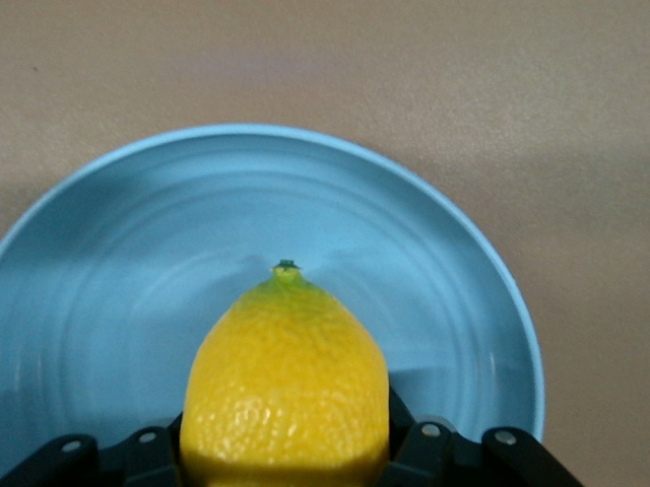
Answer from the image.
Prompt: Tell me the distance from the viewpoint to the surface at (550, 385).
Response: The surface at (550, 385) sits about 16.0 centimetres away.

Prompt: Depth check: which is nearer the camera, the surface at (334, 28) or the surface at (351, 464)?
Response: The surface at (351, 464).

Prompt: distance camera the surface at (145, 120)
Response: 14.2 centimetres.

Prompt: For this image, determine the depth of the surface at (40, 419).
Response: 14.3 centimetres from the camera.

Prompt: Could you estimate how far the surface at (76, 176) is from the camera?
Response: It's about 11.8 centimetres away.

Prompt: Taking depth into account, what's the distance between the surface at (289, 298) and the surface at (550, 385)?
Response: roughly 12.0 centimetres

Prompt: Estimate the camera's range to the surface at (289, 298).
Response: Roughly 11.3 centimetres from the viewpoint.

